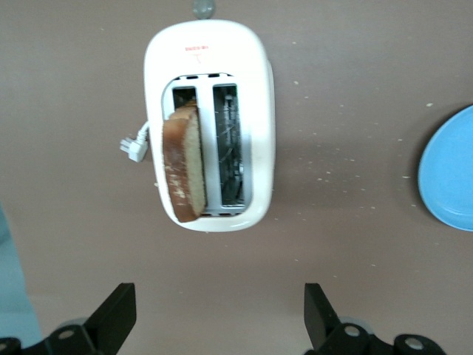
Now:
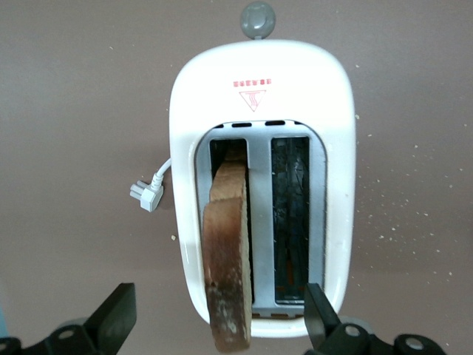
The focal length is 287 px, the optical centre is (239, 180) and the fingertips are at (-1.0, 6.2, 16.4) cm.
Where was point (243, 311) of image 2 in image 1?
[187, 183]
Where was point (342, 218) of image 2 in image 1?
[262, 139]
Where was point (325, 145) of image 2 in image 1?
[246, 90]
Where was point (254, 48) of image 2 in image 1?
[199, 24]
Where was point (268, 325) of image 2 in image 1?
[216, 220]
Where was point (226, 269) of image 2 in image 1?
[175, 155]
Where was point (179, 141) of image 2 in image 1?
[151, 89]
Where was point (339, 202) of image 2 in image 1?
[258, 128]
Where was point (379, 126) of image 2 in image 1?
[313, 89]
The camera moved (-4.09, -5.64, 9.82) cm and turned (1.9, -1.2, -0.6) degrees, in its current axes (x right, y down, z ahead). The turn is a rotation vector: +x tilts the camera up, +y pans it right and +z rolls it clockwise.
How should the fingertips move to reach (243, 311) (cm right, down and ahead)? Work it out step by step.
Same point in image 1: (187, 183)
Lens distortion: small
With the camera's turn undone = (187, 183) rotated by (-1.9, 1.2, 0.6) degrees = (193, 192)
Shift in y = 192 − 311 = -119 px
Pixels from centre = 192 − 180 = 12 px
Depth = (focal length × move down − pixels from centre × move ahead) / shift = (287 × (-5.64) − 12 × 9.82) / (-119) = (-1618.68 − 117.84) / (-119) = -1736.52 / (-119) = 14.6 cm
Right of the camera = (x − centre x) × depth / focal length = (243 − 239) × 14.6 / 287 = 0.2 cm
Down from the camera = (y − centre y) × depth / focal length = (311 − 180) × 14.6 / 287 = 6.7 cm
From the fingertips = (right, down, depth) − fingertips = (0.2, 6.7, 14.6) − (-1.0, 6.2, 16.4) = (1.2, 0.5, -1.8) cm
Between the fingers? yes
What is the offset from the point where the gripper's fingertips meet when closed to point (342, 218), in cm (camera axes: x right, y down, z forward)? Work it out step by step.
Same point in image 1: (262, 139)
Lens distortion: small
With the camera's turn undone = (262, 139) rotated by (-1.9, 1.2, 0.6) degrees = (268, 149)
Shift in x = 268 − 342 = -74 px
Pixels from centre = 268 − 239 = 29 px
Depth = (focal length × move right − pixels from centre × move ahead) / shift = (287 × (-4.09) − 29 × 9.82) / (-74) = (-1173.83 − 284.78) / (-74) = -1458.61 / (-74) = 19.7 cm
Right of the camera = (x − centre x) × depth / focal length = (342 − 239) × 19.7 / 287 = 7.1 cm
Down from the camera = (y − centre y) × depth / focal length = (218 − 180) × 19.7 / 287 = 2.6 cm
From the fingertips = (right, down, depth) − fingertips = (7.1, 2.6, 19.7) − (-1.0, 6.2, 16.4) = (8.1, -3.6, 3.3) cm
Between the fingers? no
